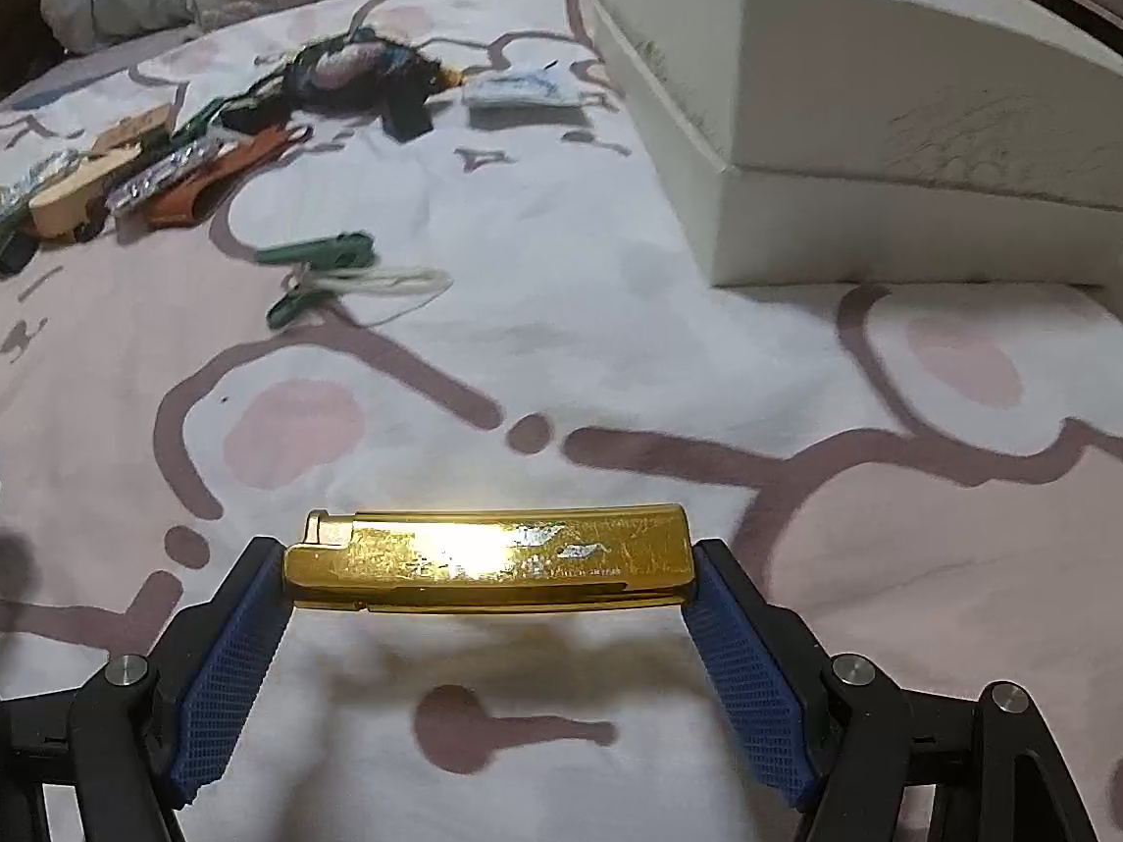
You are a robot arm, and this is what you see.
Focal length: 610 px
Q1. Ignore everything else; how wide is the gold lighter at x=476, y=560 in metres?
A1. 0.018 meters

Q2. Which one's nearer, the white box at x=885, y=118 or the gold lighter at x=476, y=560?
A2. The gold lighter

